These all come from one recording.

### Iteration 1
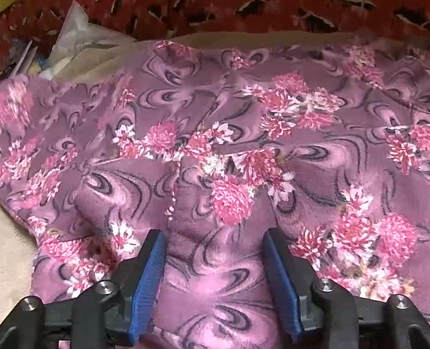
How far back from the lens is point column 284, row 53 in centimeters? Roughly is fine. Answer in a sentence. I'd estimate 18 centimetres.
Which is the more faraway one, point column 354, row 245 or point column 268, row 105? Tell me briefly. Probably point column 268, row 105.
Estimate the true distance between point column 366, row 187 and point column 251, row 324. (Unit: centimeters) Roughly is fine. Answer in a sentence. I get 7 centimetres.
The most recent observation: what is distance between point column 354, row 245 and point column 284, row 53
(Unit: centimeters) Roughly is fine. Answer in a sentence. It's about 15 centimetres.
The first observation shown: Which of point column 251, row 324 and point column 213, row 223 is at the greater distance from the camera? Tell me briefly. Point column 213, row 223.

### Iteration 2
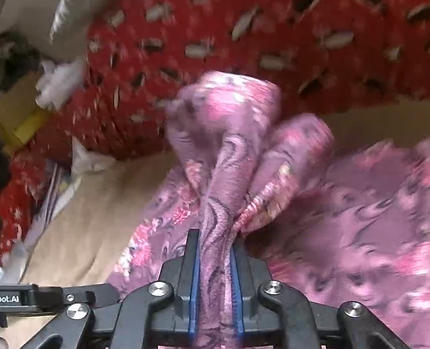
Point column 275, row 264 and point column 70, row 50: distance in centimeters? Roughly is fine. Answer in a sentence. I get 91 centimetres.

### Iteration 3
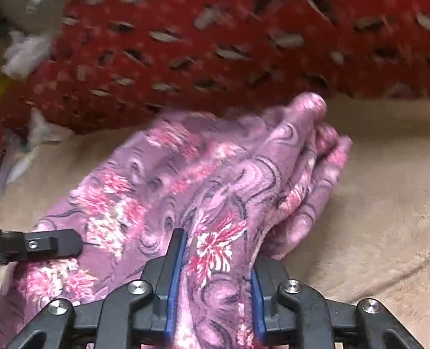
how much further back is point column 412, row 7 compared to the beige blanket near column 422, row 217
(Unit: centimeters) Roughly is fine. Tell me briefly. 6 centimetres, approximately.
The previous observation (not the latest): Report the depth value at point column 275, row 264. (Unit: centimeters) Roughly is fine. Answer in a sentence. It's 17 centimetres away.
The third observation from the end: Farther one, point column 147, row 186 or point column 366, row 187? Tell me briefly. Farther: point column 147, row 186
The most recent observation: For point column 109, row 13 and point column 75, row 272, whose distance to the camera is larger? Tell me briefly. point column 109, row 13
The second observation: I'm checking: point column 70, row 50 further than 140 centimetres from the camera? no
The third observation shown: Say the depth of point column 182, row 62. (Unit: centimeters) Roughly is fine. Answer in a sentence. That's 37 centimetres.
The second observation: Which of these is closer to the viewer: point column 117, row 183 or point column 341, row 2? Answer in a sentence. That would be point column 341, row 2.
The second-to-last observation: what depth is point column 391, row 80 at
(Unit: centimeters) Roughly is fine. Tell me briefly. About 25 centimetres.
